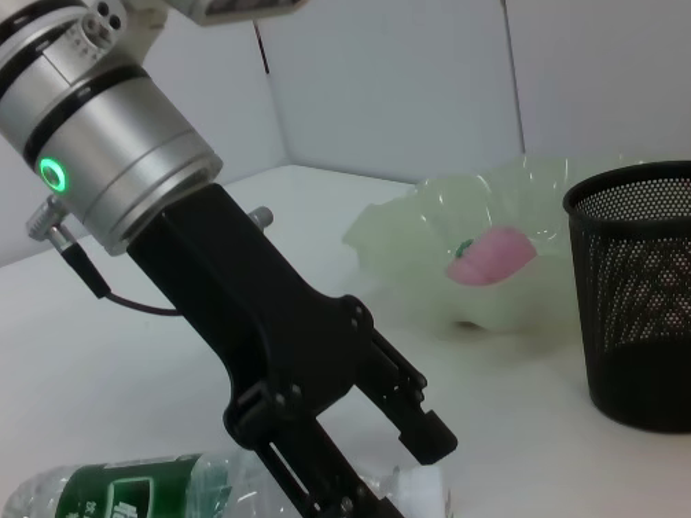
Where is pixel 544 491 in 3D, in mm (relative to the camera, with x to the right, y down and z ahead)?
(86, 100, 360)

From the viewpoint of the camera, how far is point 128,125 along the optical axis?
0.927 ft

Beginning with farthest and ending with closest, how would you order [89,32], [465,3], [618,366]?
[465,3]
[618,366]
[89,32]

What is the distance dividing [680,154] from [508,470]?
0.299 metres

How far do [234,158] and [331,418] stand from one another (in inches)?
22.91

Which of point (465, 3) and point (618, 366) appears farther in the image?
point (465, 3)

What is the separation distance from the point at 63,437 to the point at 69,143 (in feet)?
0.880

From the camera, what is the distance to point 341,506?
273 millimetres

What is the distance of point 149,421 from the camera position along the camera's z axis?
492 mm

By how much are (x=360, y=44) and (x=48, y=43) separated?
0.567 m

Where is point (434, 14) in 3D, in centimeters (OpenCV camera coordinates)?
(7.7, -21.0, 71.6)

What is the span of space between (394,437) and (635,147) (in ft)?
1.008

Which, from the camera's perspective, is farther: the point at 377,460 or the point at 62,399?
the point at 62,399

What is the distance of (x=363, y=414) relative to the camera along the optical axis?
447mm

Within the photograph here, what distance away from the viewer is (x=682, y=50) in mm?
540

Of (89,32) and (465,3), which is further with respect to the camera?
(465,3)

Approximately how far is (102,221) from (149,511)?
0.109 meters

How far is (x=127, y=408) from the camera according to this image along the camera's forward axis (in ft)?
1.677

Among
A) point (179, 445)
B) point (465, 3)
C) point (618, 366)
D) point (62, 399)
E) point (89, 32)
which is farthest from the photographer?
point (465, 3)

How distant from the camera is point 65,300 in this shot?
72.7 centimetres

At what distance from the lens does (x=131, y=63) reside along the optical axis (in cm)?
29.3

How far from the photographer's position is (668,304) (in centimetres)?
35.7

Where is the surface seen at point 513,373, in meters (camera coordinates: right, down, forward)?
(0.092, 0.063, 0.458)
